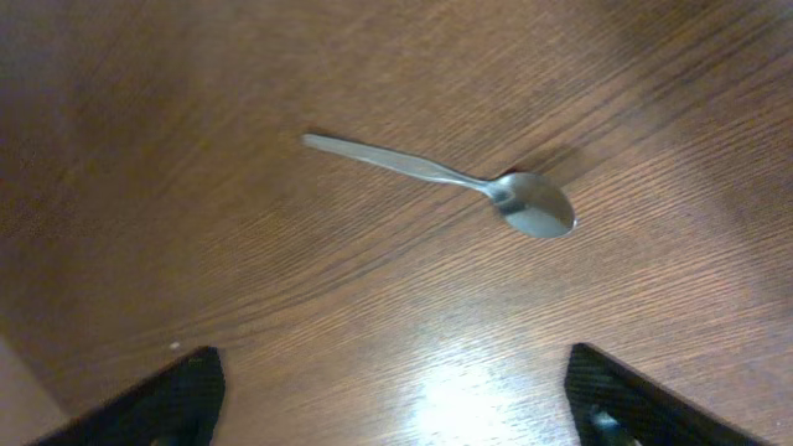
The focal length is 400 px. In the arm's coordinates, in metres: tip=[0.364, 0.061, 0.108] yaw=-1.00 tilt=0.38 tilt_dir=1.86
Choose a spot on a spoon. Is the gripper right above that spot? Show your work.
Spoon: at (533, 203)
Where the gripper would land: (482, 216)
Offset right in the picture: about 0.023 m
Offset up in the picture: about 0.010 m
Picture right, in the arm's axes = (cos(yaw), sin(yaw)) = (cos(-1.00), sin(-1.00)) = (0.540, -0.841)
Picture up, in the arm's axes = (-sin(yaw), cos(yaw)) = (0.841, 0.540)
Move = offset right * picture right + offset up * picture up = 0.023 * (0.540, -0.841) + 0.010 * (0.841, 0.540) = (0.021, -0.014) m
Target = tip + move = (0.364, 0.061) + (0.021, -0.014) = (0.385, 0.047) m
Length of the move = sqrt(0.021^2 + (-0.014)^2) = 0.025 m
Lined up (within 0.02 m)? 0.025 >= 0.02, so no
